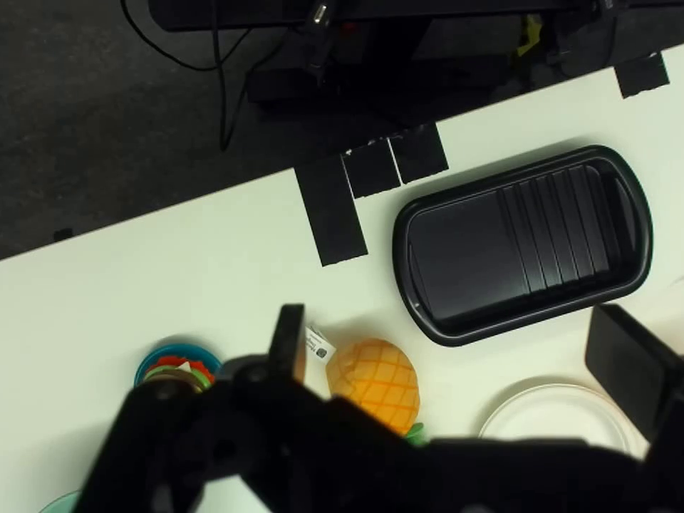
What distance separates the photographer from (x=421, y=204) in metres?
0.517

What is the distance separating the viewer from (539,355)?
1.832 ft

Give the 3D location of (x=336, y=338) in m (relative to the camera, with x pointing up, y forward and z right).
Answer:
(-0.086, 0.553, -0.006)

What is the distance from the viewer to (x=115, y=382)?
1.819 feet

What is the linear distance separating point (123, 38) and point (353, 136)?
0.623 m

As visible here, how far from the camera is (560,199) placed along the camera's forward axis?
534mm

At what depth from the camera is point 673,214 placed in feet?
1.786

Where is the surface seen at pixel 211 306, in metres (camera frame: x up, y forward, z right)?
(-0.052, 0.548, -0.136)

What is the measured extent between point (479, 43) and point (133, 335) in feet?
3.518

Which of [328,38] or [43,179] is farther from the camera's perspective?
[43,179]

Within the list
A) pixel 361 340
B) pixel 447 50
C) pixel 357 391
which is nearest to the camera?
pixel 357 391

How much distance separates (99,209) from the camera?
1343 mm

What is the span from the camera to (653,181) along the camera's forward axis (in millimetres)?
541

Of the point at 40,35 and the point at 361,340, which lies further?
the point at 40,35

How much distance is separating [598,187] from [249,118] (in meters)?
0.963

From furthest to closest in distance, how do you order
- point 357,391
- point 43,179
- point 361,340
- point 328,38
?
point 43,179, point 328,38, point 361,340, point 357,391

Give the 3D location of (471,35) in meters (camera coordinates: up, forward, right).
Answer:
(0.528, 1.252, 0.309)

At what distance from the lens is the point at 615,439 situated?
56.7cm

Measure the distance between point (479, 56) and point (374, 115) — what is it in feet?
0.920

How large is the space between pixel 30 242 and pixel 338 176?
3.748 ft

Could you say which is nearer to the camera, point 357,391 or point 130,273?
point 357,391

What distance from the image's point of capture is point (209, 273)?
545mm

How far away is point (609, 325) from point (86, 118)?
1430 mm
